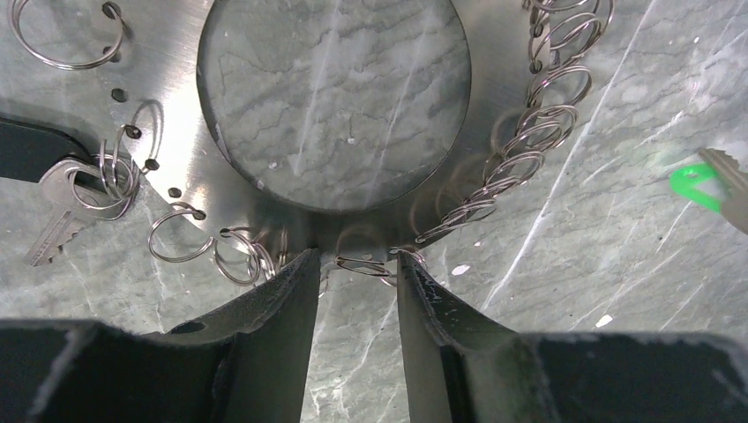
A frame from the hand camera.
A crop window is centered on the green tag seen at [697, 174]. To re-center it on the silver key seen at [73, 216], which way should it slide, right or left?
=> Left.
Would it be wrong to deny that the silver key seen at [73, 216] is to the left of the green tag seen at [697, 174], from the camera's perspective?
=> Yes.
